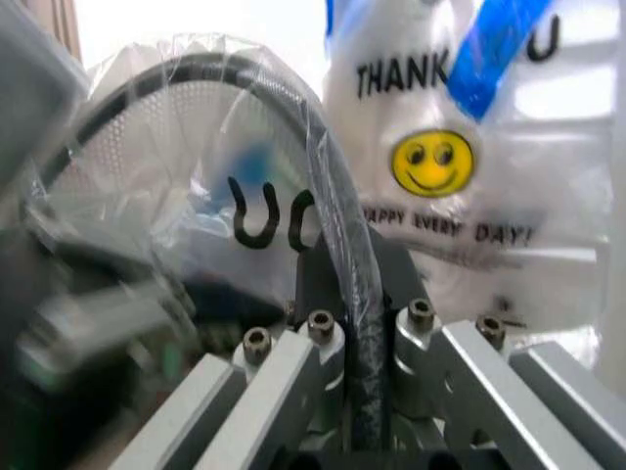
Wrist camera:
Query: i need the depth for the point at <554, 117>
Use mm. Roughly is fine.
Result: 291 mm.
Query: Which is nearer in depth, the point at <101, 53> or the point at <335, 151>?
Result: The point at <335, 151>.
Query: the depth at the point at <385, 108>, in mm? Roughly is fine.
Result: 412 mm.
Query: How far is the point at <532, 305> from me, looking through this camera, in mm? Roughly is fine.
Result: 320 mm.
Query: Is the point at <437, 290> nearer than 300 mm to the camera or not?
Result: No.
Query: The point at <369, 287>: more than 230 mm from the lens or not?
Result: No.
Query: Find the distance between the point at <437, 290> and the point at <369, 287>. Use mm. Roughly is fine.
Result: 327 mm.
